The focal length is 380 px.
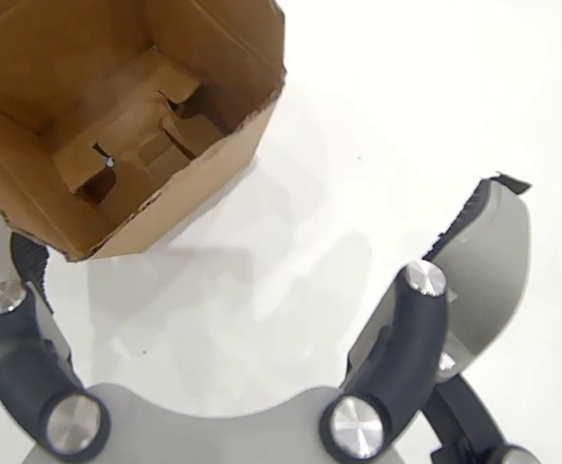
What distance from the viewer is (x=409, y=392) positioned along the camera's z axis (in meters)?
0.067

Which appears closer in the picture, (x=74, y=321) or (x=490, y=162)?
(x=74, y=321)

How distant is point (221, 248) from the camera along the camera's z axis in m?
0.188

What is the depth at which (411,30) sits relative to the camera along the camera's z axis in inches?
8.20

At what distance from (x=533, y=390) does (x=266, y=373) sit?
0.139 m

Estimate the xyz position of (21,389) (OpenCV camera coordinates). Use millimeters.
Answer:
(-45, 28, 63)

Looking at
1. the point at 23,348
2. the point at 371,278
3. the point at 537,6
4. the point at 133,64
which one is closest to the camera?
the point at 23,348

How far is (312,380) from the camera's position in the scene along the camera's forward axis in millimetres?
195

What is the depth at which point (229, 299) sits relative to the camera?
0.618 ft

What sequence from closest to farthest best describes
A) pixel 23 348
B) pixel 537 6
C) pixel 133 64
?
pixel 23 348, pixel 133 64, pixel 537 6

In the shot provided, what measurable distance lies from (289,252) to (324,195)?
0.034 m

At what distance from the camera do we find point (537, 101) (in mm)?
220

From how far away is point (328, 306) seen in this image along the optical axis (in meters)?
0.197

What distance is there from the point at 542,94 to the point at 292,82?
15.1 cm

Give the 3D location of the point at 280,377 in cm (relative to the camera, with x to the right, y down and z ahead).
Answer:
(-0.2, 6.9, 19.2)

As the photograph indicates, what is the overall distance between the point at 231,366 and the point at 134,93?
143mm

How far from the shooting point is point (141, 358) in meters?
0.181

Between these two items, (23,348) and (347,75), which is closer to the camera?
(23,348)

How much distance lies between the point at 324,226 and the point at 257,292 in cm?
4.7

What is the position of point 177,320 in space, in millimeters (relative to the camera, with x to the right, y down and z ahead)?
(-51, 42, 184)

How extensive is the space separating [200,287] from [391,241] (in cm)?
10.0

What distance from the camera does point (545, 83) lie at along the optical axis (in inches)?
8.73

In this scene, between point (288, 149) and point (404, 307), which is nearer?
point (404, 307)
